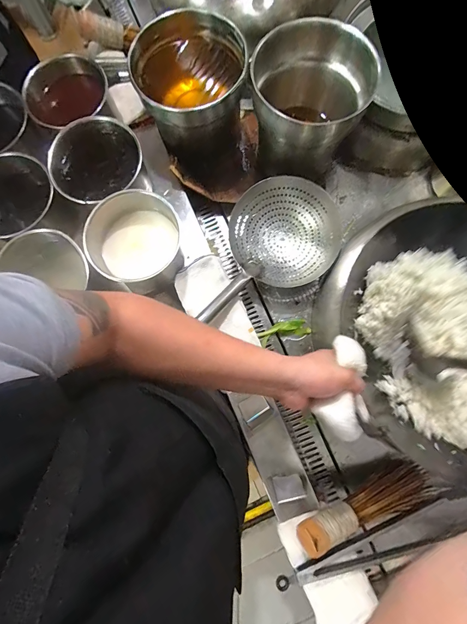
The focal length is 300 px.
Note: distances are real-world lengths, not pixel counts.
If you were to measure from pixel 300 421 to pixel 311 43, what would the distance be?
2.443 ft

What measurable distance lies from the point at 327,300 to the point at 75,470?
1.899 feet

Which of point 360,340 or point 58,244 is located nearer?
point 360,340

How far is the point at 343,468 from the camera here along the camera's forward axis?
0.666 metres

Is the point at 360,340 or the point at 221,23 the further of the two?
the point at 221,23

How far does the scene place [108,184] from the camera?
60.7 centimetres

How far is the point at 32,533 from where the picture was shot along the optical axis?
0.143m

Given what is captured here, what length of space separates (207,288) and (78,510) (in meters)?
0.508

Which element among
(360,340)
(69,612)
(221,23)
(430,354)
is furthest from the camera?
(221,23)

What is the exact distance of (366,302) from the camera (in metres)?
0.522

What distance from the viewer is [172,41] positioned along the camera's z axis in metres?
0.623

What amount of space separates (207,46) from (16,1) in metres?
1.820

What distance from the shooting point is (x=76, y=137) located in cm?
60.6

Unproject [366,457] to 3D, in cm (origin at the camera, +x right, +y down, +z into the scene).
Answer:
(29.4, 32.1, 67.4)

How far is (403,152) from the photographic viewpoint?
694 millimetres

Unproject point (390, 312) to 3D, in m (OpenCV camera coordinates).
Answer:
(0.266, 0.001, 0.516)

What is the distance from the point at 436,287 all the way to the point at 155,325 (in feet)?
1.584

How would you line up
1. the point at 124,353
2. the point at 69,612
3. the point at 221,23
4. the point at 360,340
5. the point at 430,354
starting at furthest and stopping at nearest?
the point at 221,23 > the point at 360,340 > the point at 430,354 > the point at 124,353 > the point at 69,612

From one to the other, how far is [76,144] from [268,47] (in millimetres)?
415

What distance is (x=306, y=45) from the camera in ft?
1.867

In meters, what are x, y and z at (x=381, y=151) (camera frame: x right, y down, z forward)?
(0.339, -0.369, 0.701)

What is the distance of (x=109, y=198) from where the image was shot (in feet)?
1.868
